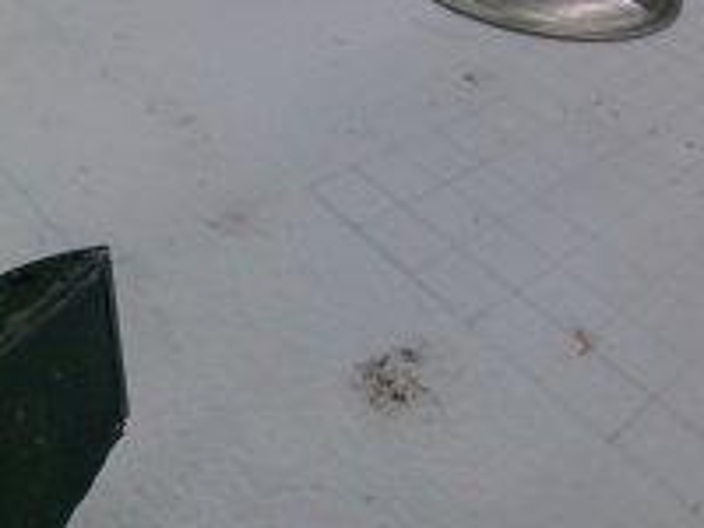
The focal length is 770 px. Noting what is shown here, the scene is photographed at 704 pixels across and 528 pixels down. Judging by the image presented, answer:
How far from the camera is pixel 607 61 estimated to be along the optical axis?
13.07 inches

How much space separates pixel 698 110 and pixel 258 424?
231 millimetres

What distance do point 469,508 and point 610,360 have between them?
0.063 metres

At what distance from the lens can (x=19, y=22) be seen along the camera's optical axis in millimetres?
306

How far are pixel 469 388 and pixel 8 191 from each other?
0.487 ft

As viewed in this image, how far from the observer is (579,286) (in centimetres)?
22.5

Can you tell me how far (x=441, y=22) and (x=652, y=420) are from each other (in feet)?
0.705

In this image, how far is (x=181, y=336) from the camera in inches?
7.81

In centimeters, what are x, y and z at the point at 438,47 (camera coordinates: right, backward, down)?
(3.7, -32.5, -9.3)

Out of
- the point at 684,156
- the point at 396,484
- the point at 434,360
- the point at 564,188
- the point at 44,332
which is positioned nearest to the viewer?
the point at 44,332

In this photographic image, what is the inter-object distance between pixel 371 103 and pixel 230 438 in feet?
0.502

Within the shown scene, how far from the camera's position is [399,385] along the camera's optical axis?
0.193 metres

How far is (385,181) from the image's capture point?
25.4 centimetres

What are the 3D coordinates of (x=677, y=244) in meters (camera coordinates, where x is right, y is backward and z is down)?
(0.106, -0.243, -0.006)

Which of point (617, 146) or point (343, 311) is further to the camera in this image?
point (617, 146)

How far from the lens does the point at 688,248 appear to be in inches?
9.56

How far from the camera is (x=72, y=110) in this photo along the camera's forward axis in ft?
0.872

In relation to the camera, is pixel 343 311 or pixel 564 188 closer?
pixel 343 311

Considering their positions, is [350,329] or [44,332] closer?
[44,332]

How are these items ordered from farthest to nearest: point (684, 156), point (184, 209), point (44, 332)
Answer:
point (684, 156) > point (184, 209) > point (44, 332)

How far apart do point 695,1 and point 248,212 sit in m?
0.290

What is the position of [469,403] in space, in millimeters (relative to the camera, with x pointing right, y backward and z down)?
(30, -191, 35)

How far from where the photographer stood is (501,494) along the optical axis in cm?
17.3
